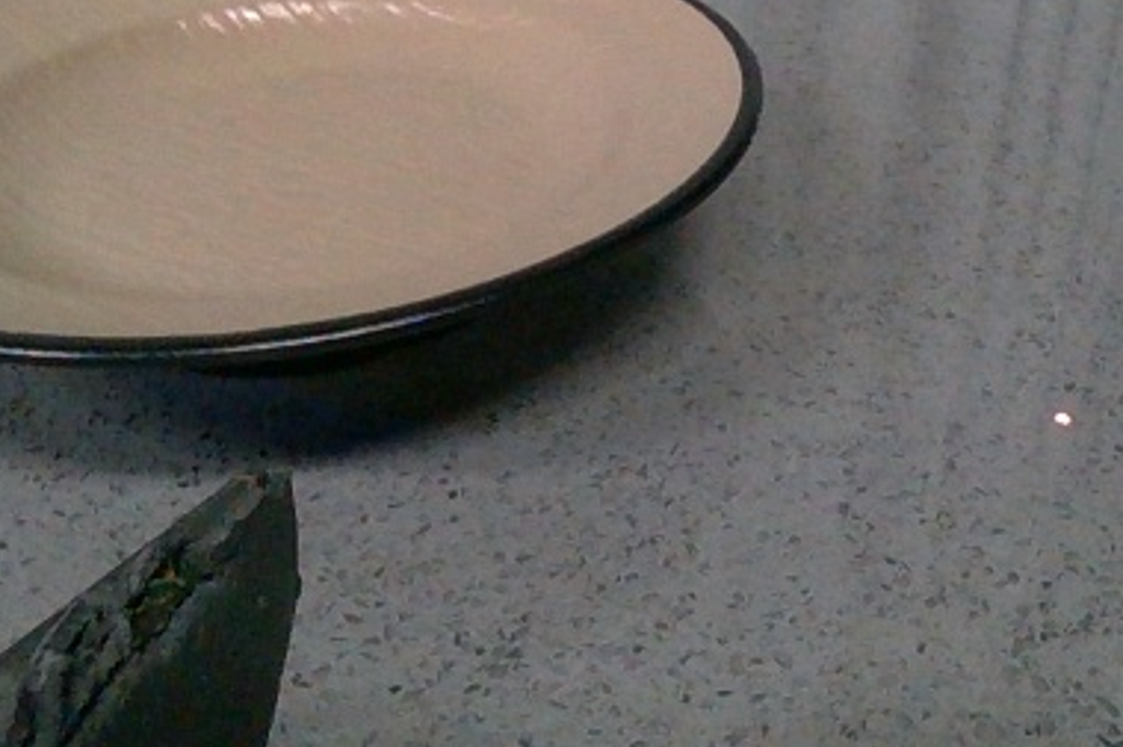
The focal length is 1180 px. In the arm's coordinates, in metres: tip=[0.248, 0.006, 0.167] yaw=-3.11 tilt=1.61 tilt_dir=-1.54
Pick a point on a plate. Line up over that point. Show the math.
Plate: at (299, 143)
Going straight down, the gripper lands: below the picture
Gap right in the picture ~ -0.102 m
Gap up in the picture ~ 0.211 m
Picture right, in the arm's axes = (cos(yaw), sin(yaw)) = (cos(-3.11), sin(-3.11)) = (-1.000, -0.032)
Picture up, in the arm's axes = (-sin(yaw), cos(yaw)) = (0.032, -1.000)
Move = gap right * picture right + gap up * picture up = -0.102 * (-1.000, -0.032) + 0.211 * (0.032, -1.000) = (0.109, -0.208) m
Target = tip + move = (0.248, 0.006) + (0.109, -0.208) = (0.357, -0.202) m
Distance to move = sqrt(0.109**2 + (-0.208)**2) = 0.235 m
Lined up before the move (within 0.02 m)? 0.235 >= 0.02, so no
